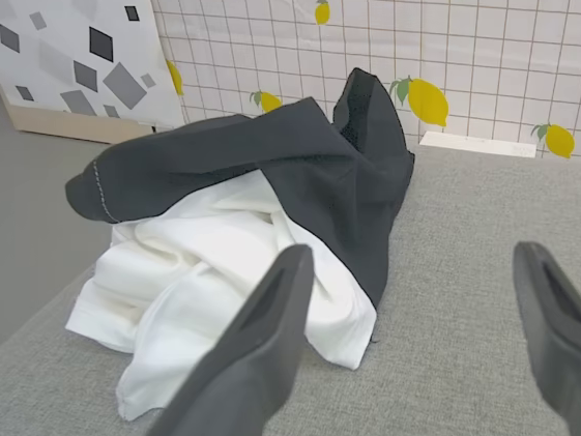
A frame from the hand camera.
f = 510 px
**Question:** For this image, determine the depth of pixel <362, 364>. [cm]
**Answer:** Approximately 26.2 cm.

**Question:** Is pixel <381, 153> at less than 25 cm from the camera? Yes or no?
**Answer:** no

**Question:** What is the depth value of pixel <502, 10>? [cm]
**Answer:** It's about 78.6 cm away.

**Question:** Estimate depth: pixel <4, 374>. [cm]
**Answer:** Pixel <4, 374> sits about 29.7 cm away.

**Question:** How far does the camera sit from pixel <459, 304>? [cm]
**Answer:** 28.3 cm from the camera.

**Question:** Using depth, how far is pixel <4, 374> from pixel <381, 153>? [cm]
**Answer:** About 25.7 cm apart.

